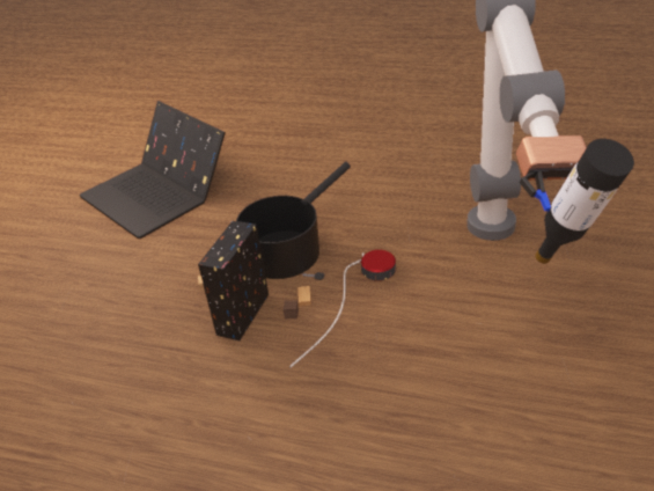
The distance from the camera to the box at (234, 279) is 140 centimeters.
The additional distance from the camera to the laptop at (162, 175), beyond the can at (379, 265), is 45 centimeters.
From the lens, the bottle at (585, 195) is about 107 centimeters away.
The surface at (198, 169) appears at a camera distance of 193 centimeters.
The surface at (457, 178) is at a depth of 191 centimeters.
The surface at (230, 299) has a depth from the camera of 140 centimeters.
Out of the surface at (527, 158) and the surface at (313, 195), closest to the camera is the surface at (527, 158).
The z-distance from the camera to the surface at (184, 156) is 197 centimeters.
